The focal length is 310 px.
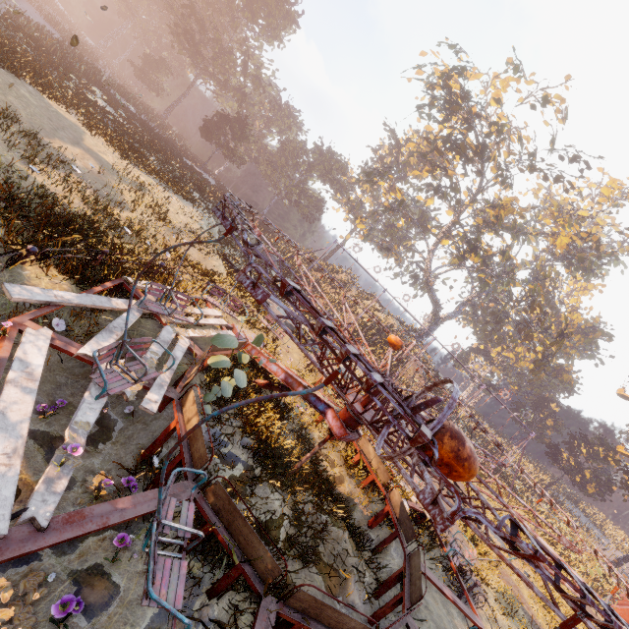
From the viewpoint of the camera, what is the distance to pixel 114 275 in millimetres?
8531

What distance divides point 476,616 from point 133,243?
1456 centimetres

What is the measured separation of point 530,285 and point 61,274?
35.1 m

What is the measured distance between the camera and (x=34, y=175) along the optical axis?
8797 millimetres

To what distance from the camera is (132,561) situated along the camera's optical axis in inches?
162

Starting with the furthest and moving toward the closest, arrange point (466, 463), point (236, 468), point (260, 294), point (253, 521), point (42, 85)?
1. point (42, 85)
2. point (236, 468)
3. point (253, 521)
4. point (260, 294)
5. point (466, 463)

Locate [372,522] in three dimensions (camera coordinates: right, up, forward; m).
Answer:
(1.66, -5.89, 8.91)

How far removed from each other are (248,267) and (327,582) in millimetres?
7359

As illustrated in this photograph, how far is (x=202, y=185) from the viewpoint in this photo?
29.1 metres

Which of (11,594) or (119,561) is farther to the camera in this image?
(119,561)

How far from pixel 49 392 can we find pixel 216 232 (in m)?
17.1

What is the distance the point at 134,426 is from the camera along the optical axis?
238 inches

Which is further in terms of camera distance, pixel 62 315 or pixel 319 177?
pixel 319 177

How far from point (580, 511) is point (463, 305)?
44.1 meters

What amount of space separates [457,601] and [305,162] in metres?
60.4

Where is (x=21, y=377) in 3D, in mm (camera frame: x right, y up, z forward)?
(-3678, -795, 3943)

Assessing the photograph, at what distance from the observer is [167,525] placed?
3.01 metres

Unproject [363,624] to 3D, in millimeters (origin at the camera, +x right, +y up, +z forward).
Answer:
(697, -4441, 4504)

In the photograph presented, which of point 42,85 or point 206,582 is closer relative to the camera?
point 206,582

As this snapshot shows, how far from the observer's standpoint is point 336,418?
7.14m

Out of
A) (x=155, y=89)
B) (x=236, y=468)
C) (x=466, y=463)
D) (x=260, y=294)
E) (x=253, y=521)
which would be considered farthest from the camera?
(x=155, y=89)

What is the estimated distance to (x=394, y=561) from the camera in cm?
848

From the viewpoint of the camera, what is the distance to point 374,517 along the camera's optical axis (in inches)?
353
